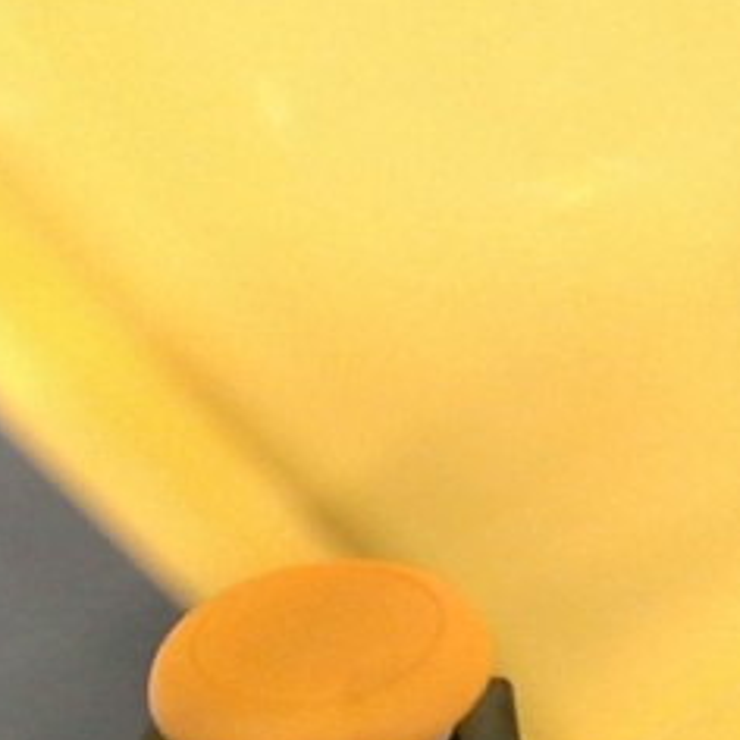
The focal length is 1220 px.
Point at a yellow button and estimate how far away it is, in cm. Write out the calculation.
Pixel: (318, 675)
Opposite edges: (168, 738), (474, 610)
Size in pixels = sqrt((474 - 168)^2 + (738 - 610)^2) = 332 px
Real size ≈ 3.7 cm
Depth = focal length * real size / size in pixels = 1220 * 3.7 / 332 = 13.6 cm
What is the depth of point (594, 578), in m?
0.327
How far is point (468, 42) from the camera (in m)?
0.279
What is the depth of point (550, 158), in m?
0.287
